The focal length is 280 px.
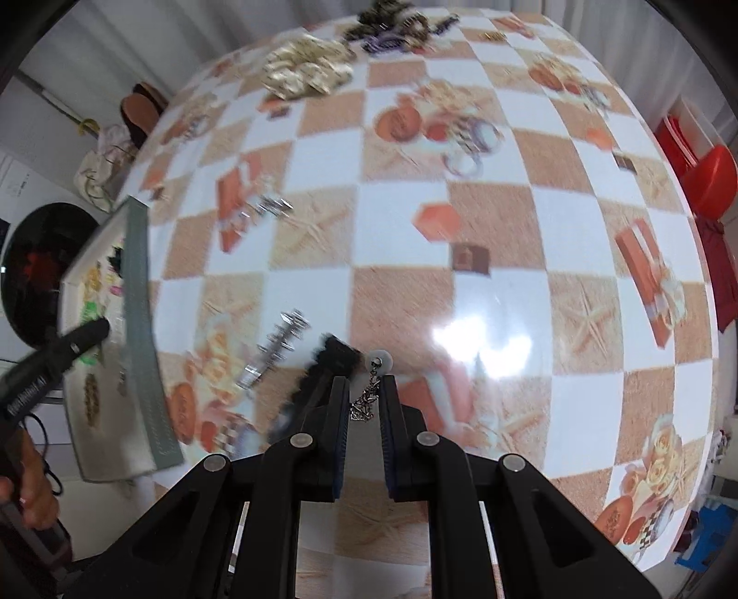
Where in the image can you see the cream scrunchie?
(307, 69)

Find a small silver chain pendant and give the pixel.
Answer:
(369, 396)

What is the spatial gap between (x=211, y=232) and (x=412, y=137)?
0.19m

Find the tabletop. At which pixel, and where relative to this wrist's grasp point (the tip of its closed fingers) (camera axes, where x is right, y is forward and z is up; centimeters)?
(508, 231), offset (9.6, 3.6, 9.2)

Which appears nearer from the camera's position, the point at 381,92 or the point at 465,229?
the point at 465,229

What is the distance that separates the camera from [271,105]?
24.8 centimetres

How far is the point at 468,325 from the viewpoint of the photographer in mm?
160

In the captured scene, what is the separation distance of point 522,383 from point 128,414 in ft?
1.12

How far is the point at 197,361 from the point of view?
0.647 ft

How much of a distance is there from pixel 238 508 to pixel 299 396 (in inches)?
4.23

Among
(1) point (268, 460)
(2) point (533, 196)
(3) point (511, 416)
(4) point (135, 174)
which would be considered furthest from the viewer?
(4) point (135, 174)

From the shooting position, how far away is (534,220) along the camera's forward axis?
0.532 feet

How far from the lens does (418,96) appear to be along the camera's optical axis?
0.21 metres

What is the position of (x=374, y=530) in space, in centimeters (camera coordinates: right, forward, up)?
(0.8, 14.5, -13.9)

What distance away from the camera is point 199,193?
0.784ft

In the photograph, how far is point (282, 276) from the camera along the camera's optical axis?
19.4 cm

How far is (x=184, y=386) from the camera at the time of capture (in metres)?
0.20

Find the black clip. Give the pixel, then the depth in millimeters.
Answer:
[323, 369], 167 millimeters

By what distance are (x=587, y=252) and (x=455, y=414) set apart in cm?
14.5

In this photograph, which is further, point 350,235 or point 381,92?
point 381,92

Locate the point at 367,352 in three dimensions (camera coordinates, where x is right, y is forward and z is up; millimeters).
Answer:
(3, 171, -23)
